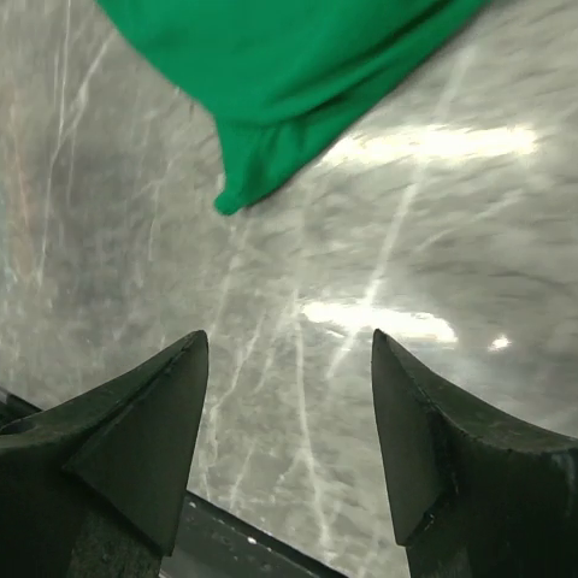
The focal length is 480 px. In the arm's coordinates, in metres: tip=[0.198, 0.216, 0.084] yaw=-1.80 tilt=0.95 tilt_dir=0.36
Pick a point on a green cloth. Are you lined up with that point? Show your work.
Green cloth: at (285, 72)
Where the gripper would land if lowered straight down: (397, 311)
Error right in the picture ~ -0.040 m
Error up in the picture ~ 0.101 m
Picture right, in the arm's axes = (cos(yaw), sin(yaw)) = (cos(-1.80), sin(-1.80)) = (-0.227, -0.974)
Picture up, in the arm's axes = (-sin(yaw), cos(yaw)) = (0.974, -0.227)
Move = error right * picture right + error up * picture up = -0.040 * (-0.227, -0.974) + 0.101 * (0.974, -0.227) = (0.107, 0.016) m
Target = tip + move = (0.198, 0.216) + (0.107, 0.016) = (0.305, 0.232) m
Distance to move = sqrt(0.107**2 + 0.016**2) = 0.108 m
Lined up (within 0.02 m)? 0.108 >= 0.02, so no
